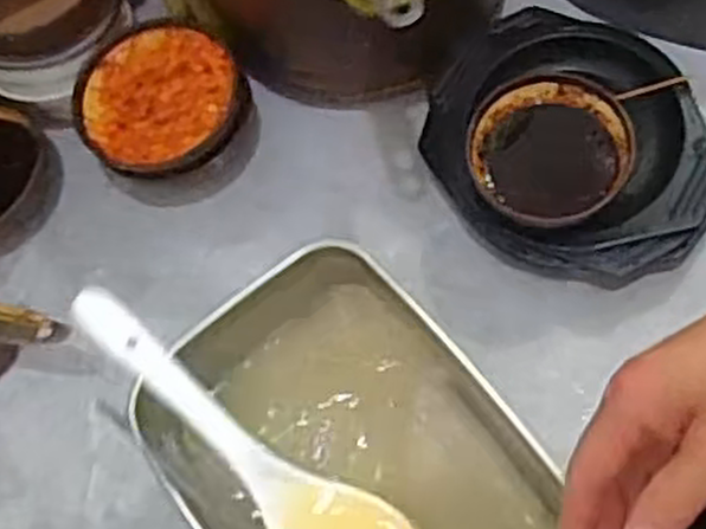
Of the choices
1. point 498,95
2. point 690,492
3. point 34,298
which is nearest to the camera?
point 690,492

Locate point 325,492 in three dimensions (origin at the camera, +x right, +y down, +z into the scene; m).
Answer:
(-0.011, 0.138, 0.617)

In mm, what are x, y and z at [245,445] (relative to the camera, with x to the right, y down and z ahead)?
(-58, 106, 614)

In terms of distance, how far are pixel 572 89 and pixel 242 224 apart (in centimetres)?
27.3

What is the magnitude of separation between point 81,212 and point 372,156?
8.65 inches

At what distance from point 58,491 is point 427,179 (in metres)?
0.32

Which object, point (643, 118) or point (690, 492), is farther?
point (643, 118)

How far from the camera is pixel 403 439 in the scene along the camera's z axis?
0.65 metres

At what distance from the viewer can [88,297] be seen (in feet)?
2.02

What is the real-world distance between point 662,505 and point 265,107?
49.8 cm

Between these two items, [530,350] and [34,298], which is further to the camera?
[34,298]

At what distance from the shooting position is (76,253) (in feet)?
2.49

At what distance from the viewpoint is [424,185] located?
0.71m

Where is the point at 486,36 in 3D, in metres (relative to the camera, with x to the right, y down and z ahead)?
(0.100, -0.173, 0.697)

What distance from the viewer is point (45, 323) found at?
0.63 meters

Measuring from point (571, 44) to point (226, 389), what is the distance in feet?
1.13

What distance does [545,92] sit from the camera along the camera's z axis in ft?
2.15

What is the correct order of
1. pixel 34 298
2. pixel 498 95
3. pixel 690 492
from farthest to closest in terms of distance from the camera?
pixel 34 298, pixel 498 95, pixel 690 492

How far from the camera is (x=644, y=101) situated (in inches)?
25.72

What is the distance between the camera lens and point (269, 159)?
2.541ft

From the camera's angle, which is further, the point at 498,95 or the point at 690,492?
the point at 498,95

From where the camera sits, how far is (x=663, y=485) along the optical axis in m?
0.40
